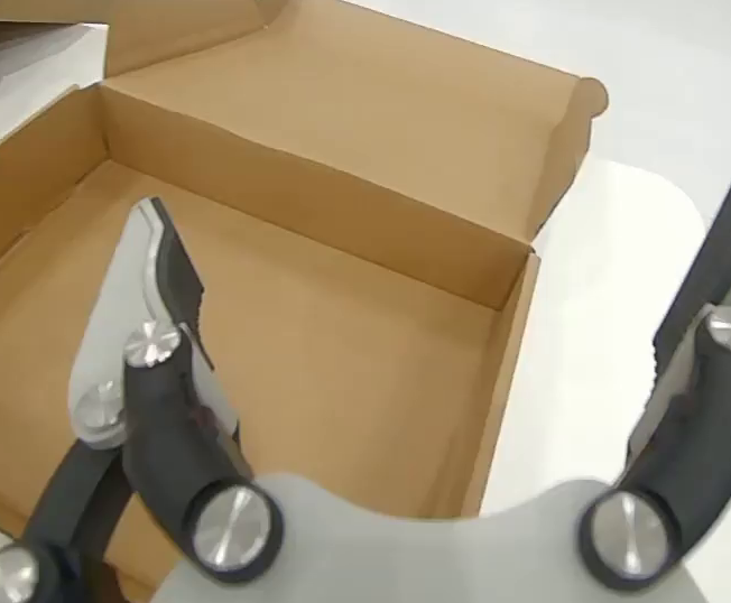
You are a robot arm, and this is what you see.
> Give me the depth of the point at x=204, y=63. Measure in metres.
0.409 m
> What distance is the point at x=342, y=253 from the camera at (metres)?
0.373 m
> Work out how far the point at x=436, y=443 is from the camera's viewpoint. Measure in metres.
0.317 m
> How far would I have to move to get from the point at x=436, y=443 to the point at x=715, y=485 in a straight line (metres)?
0.255 m
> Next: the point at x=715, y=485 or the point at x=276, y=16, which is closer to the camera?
the point at x=715, y=485
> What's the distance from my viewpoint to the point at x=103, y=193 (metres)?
0.384 m
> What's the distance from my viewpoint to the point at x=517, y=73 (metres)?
0.481 m
